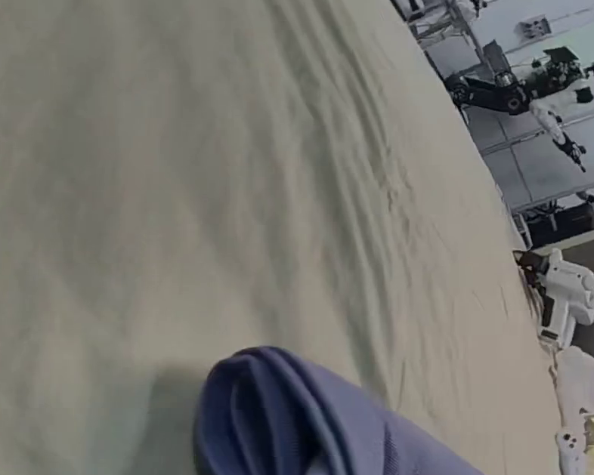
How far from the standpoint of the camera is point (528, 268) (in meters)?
0.928

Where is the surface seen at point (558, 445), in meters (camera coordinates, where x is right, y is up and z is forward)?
(0.526, -0.386, 0.670)

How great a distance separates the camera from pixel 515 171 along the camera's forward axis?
3.202m

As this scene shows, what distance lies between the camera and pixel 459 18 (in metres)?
3.703

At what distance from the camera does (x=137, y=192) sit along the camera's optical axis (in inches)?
4.10

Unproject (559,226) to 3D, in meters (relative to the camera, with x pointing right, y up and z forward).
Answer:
(2.589, 0.254, 3.807)

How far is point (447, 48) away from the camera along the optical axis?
4.668 m

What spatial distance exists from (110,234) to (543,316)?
1032 millimetres

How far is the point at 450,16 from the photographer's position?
12.997ft

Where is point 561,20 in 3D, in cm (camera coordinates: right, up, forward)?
(331.6, 315.9, 466.9)

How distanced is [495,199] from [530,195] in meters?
2.287

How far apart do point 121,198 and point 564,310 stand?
1036 mm

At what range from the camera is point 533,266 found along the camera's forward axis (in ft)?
3.005

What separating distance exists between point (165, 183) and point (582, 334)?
4.418ft

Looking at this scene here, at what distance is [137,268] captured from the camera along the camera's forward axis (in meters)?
0.095

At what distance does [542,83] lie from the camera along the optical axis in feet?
8.060
